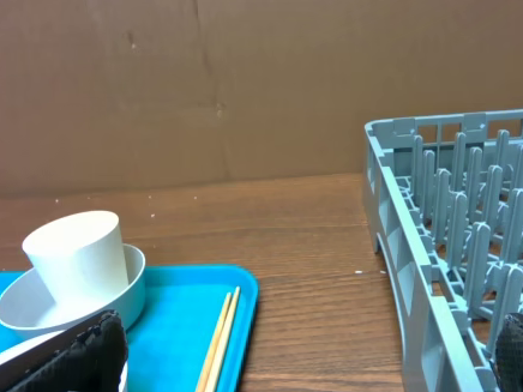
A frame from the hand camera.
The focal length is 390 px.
### Vertical misalignment, gripper frame, to the teal tray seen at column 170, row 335: how much and which way? Reply in plain English.
0.187 m down in the wrist view.

### My fingers vs the teal tray: how far apart, left to right? Reply in plain English.
Should be 0.124 m to the left.

### How far forward, along the gripper's axis, is the white plate seen at column 29, row 312 from the tips of the jaws? Reply in plain English.
That'd be 0.193 m.

### Depth estimate for the white cup seen at column 74, row 247, please. Reply in plain English.
Approximately 0.318 m.

### Tell me how much farther the gripper must advance to line up with the teal tray. Reply in plain English.
Looks like 0.186 m.

### Test item: indicate whether the white cup seen at column 74, row 247 is located left or right of the gripper. Reply in plain English.
Left for the white cup seen at column 74, row 247.

### Which way, and how far, should the hand shift sideways to be centered on the white plate seen at column 29, row 312? Reply in plain English.
About 0.251 m to the left.

